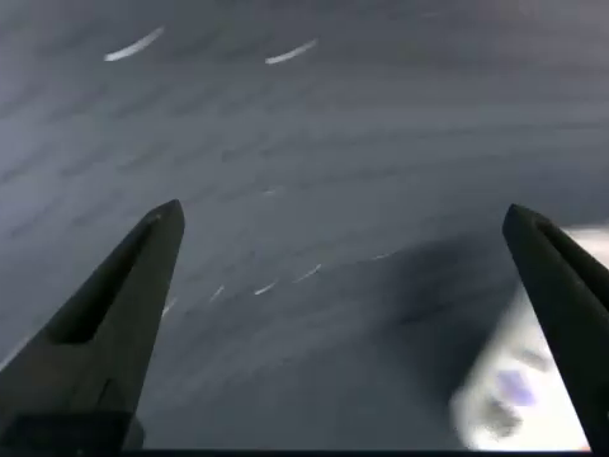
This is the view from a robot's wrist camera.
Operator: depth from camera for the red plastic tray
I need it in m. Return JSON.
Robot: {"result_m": null}
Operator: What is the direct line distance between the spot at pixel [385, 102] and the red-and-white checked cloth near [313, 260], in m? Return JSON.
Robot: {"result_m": null}
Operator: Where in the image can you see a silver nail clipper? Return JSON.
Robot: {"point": null}
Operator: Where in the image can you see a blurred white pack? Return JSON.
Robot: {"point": [506, 380]}
